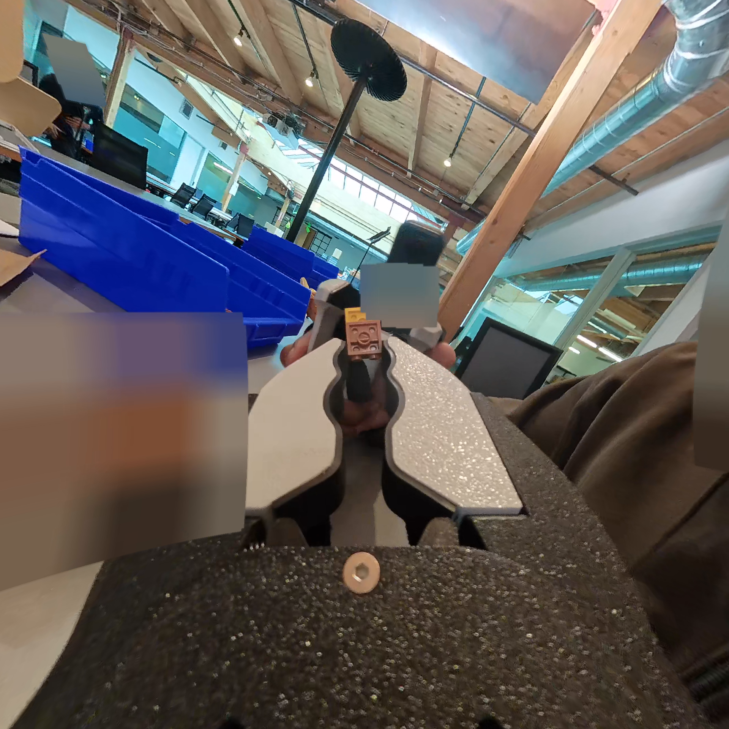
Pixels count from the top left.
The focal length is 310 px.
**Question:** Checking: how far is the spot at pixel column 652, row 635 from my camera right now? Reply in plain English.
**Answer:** The spot at pixel column 652, row 635 is at a depth of 0.05 meters.

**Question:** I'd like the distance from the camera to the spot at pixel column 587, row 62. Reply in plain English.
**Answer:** The spot at pixel column 587, row 62 has a depth from the camera of 1.57 meters.

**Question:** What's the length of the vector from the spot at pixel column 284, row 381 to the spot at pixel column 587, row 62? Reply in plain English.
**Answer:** Going straight from the spot at pixel column 284, row 381 to the spot at pixel column 587, row 62 covers 2.45 meters.

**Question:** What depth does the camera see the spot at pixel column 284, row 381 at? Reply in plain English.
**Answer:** From the viewpoint of this photo, the spot at pixel column 284, row 381 is 0.10 meters away.

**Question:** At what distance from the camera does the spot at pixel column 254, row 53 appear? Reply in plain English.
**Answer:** Judging by eye, the spot at pixel column 254, row 53 is 4.92 meters from the camera.

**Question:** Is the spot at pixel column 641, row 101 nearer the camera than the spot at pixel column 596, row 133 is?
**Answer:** Yep.

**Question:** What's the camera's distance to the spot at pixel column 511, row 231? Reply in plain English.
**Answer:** The camera's distance to the spot at pixel column 511, row 231 comes out to 1.75 meters.

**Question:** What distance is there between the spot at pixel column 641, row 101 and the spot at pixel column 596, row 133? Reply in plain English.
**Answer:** The estimated distance from the spot at pixel column 596, row 133 to the spot at pixel column 641, row 101 is 0.39 meters.

